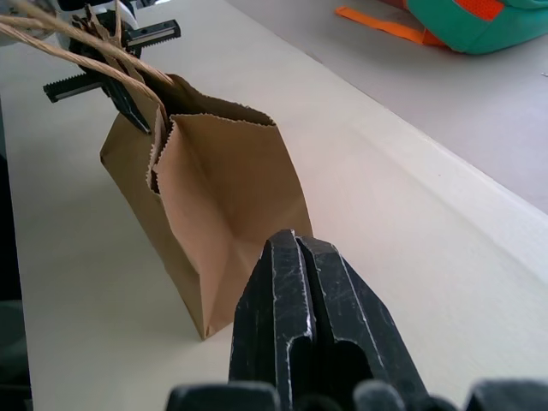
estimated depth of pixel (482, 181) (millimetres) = 265
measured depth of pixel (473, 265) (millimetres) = 222
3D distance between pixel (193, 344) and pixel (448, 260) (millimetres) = 175
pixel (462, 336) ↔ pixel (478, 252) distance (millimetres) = 63
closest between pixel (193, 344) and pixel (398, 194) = pixel (193, 344)
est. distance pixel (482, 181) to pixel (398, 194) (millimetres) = 68
